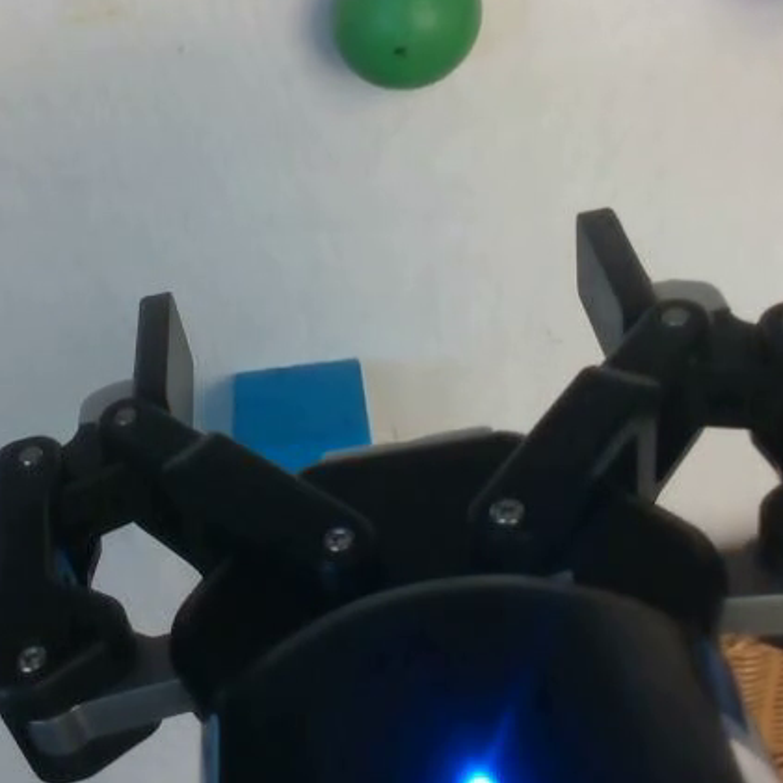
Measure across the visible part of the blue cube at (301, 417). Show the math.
True span ≈ 4.8 cm
Opposite edges: (233, 426), (364, 409)
Span in pixels = √((364 - 233)² + (426 - 409)²) = 132 px
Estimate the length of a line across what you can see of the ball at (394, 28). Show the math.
True span ≈ 4.2 cm
Opposite edges: (333, 28), (478, 28)
Span in pixels = 478 - 333 = 145 px
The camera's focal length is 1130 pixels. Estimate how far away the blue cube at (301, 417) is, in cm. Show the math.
Depth = focal length × true span / span in pixels = 1130 × 4.8 / 132 = 41.1 cm
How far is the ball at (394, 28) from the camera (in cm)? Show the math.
Depth = focal length × true span / span in pixels = 1130 × 4.2 / 145 = 32.7 cm
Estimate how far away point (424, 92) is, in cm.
37.3
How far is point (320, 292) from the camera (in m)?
0.419
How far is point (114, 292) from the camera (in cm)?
42.0
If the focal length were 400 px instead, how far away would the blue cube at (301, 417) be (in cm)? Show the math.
Depth = focal length × true span / span in pixels = 400 × 4.8 / 132 = 14.5 cm
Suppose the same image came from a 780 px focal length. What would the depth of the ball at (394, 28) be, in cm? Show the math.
Depth = focal length × true span / span in pixels = 780 × 4.2 / 145 = 22.6 cm
